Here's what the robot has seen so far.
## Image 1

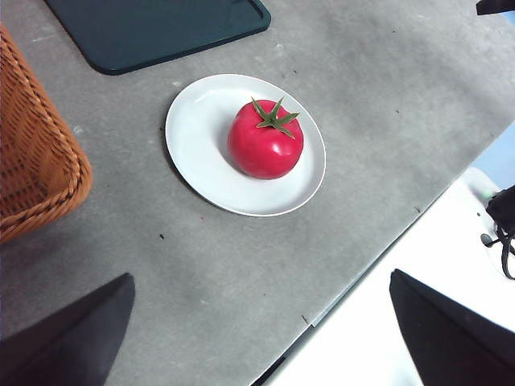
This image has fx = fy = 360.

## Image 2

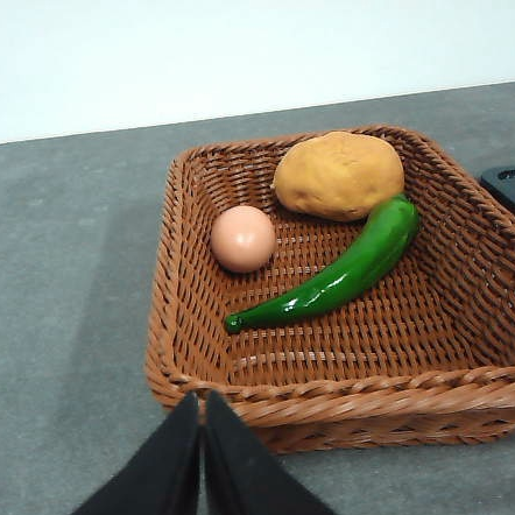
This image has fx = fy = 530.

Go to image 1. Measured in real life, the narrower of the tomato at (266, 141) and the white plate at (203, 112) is the tomato.
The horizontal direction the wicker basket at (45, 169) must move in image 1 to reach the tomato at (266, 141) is right.
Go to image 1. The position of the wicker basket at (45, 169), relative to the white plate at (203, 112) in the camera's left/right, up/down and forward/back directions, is 113 mm left, 74 mm down and 114 mm back.
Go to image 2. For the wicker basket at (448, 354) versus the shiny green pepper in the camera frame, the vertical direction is down.
